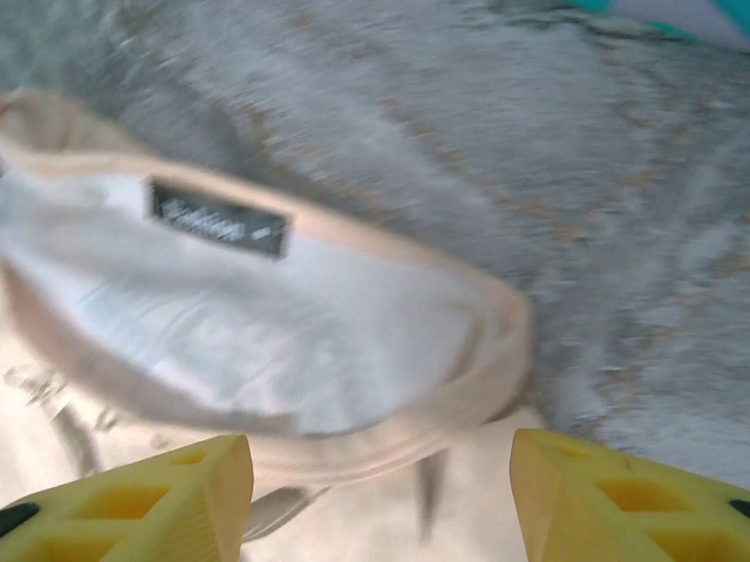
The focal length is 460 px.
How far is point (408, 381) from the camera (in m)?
0.131
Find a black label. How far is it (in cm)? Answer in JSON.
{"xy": [246, 227], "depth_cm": 15.2}
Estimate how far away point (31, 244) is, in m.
0.149
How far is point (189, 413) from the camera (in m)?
0.140
